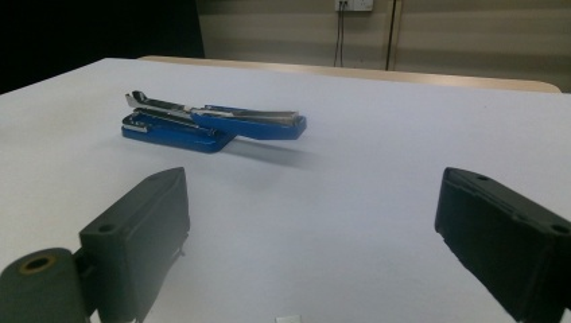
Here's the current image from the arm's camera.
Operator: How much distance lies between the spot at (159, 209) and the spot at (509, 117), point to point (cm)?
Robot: Just about 34.2 centimetres.
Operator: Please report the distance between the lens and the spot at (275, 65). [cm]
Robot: The spot at (275, 65) sits about 56.4 centimetres away.
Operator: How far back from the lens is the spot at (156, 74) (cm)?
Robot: Its depth is about 50.2 centimetres.
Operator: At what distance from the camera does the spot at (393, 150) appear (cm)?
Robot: The depth is 26.4 centimetres.
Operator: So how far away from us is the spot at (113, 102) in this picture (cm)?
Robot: Approximately 41.1 centimetres.
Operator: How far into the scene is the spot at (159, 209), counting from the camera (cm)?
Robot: The depth is 7.5 centimetres.
